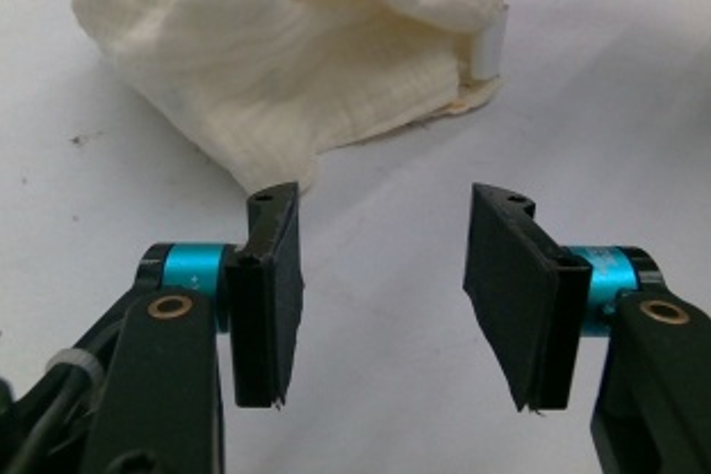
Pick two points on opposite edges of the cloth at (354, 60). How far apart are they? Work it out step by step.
Physical size ≈ 17.7 cm
Opposite edges: (110, 60), (497, 60)
Apparent size = 497 − 110 = 387 px
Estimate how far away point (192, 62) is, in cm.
18.0
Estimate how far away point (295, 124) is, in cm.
20.8
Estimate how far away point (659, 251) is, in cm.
19.4
